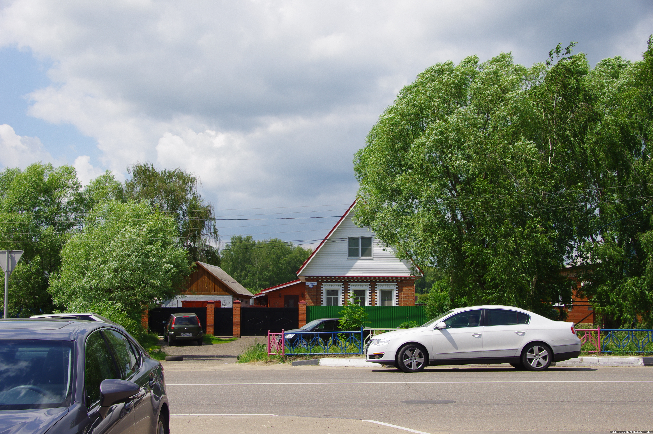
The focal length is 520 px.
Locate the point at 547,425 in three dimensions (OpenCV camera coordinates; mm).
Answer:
(2890, 2733, 6836)

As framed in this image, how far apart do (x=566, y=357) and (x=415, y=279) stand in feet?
70.3

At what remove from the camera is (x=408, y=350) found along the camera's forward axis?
12172mm

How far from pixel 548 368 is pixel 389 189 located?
12.7 meters

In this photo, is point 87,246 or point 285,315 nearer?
point 87,246

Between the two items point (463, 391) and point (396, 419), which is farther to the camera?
point (463, 391)

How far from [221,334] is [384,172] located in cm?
1521

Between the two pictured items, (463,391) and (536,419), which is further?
(463,391)

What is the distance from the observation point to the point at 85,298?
63.5ft

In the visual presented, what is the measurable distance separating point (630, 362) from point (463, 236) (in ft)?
28.6

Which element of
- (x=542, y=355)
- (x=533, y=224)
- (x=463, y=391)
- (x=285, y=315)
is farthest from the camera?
(x=285, y=315)

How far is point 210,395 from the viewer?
9.71 meters

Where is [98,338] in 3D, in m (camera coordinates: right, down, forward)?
(-1.80, 0.96, 4.14)

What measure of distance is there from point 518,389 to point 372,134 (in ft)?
70.1

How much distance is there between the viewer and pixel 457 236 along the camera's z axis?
22.2 meters

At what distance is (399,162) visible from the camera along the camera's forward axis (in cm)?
2417

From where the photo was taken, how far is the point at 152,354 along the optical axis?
18969mm

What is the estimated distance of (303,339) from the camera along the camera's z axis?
16172 mm

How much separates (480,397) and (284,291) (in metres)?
30.9

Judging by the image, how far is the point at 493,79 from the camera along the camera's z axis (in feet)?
73.9

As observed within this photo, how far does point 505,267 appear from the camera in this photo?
18.8 meters

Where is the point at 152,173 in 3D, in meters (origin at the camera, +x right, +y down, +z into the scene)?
(-13.92, -3.45, 41.72)

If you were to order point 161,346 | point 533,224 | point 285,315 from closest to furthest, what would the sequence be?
point 533,224
point 161,346
point 285,315
